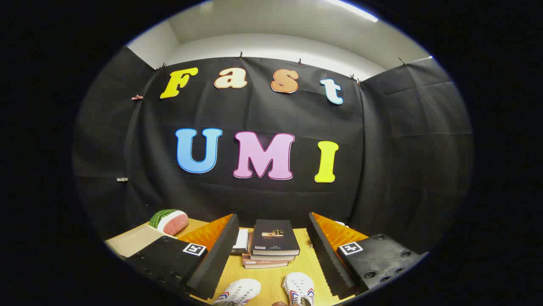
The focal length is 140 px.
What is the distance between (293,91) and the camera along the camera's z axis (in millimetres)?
911

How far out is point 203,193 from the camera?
31.52 inches

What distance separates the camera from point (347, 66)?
3.406ft

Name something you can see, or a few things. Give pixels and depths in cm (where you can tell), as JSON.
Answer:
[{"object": "table", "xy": [272, 279]}, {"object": "watermelon-slice toy", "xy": [169, 221], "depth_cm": 44.6}]

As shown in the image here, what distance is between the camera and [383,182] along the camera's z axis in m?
0.806

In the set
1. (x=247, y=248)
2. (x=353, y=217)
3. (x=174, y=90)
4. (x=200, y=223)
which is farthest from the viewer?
(x=353, y=217)

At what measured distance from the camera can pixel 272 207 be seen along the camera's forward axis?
0.858 m

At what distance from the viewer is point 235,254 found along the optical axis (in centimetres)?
43.3

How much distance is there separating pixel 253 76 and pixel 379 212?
1.526 metres

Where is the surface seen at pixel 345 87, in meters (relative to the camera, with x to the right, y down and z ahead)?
(0.637, -0.739, 0.988)

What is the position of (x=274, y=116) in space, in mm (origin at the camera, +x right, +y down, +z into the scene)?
(-4, -319, 877)

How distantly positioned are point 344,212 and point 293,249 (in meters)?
0.772

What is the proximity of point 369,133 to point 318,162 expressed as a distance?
22.21 inches

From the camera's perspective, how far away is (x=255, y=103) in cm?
86.0

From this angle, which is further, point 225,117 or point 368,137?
point 368,137

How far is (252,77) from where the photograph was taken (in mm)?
857

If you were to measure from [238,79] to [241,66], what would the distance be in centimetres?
17.5

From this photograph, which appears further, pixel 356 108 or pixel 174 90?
pixel 356 108
